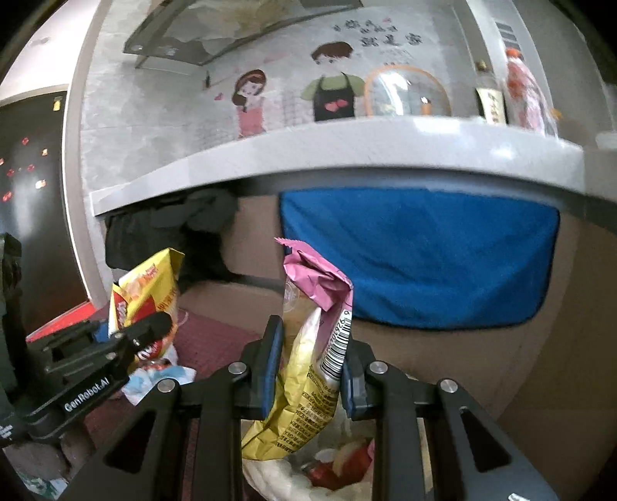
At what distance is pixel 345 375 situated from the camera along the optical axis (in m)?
0.08

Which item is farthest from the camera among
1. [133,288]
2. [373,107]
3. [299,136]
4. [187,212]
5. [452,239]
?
[373,107]

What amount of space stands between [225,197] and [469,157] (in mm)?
307

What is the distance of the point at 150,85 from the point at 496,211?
1414mm

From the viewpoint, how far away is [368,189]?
0.25m

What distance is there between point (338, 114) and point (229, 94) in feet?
1.85

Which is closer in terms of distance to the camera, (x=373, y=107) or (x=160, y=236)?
(x=160, y=236)

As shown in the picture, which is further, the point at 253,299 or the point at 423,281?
the point at 253,299

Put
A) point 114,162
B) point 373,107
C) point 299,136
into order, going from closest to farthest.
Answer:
point 299,136 < point 373,107 < point 114,162

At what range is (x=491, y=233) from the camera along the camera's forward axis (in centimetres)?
19.8

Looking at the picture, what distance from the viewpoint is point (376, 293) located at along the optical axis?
10.86 inches

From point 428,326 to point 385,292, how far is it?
2.97 inches

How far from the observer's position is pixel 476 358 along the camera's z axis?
25.6 centimetres

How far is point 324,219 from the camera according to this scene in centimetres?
28.1

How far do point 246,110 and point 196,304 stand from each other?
0.86 metres

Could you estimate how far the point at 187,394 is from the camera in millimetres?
63

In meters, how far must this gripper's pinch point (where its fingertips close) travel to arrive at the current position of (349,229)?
0.17

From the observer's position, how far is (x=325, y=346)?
88 mm

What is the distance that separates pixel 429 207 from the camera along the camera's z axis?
0.733 ft

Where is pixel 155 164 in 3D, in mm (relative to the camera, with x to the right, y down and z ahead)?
(-749, -476, 925)

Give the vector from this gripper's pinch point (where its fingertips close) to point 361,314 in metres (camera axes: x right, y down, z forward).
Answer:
(0.069, 0.032, 0.167)

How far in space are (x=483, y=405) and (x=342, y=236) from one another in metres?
0.39

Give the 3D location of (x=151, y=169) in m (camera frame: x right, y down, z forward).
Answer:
(-0.759, -0.446, 0.912)

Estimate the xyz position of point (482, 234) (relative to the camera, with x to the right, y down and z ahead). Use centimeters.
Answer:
(18.9, -2.9, 20.3)

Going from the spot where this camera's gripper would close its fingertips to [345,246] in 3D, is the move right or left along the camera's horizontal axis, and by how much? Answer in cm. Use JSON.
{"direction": "right", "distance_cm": 4.4}

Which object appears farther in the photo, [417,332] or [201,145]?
[201,145]

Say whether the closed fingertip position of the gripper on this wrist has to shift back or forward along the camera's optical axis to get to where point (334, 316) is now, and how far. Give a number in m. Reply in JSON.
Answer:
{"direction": "back", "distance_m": 0.038}
